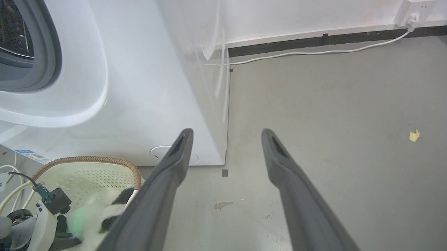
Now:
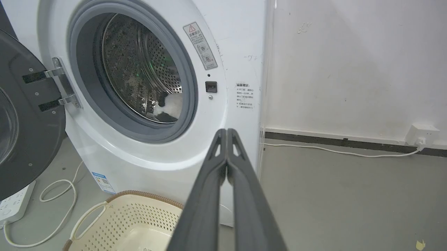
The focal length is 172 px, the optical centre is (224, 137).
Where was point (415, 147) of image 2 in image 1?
[406, 28]
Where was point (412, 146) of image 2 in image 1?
[402, 28]
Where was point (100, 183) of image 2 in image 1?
[36, 159]
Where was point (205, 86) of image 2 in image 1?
out of view
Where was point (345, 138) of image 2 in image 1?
[325, 34]
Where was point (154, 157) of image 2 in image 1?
[59, 108]
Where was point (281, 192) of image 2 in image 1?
[255, 116]
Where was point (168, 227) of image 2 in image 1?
[127, 186]
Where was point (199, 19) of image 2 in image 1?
out of view
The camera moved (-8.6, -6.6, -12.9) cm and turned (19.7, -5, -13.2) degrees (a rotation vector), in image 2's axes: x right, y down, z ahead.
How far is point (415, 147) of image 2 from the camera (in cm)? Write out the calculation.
Match in image 1: (406, 28)
Lens distortion: too large to triangulate
Depth by eye ≈ 73.0 cm
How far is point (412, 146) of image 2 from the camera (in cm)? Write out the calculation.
Match in image 1: (402, 28)
Lens distortion: too large to triangulate
Depth by eye ≈ 73.1 cm
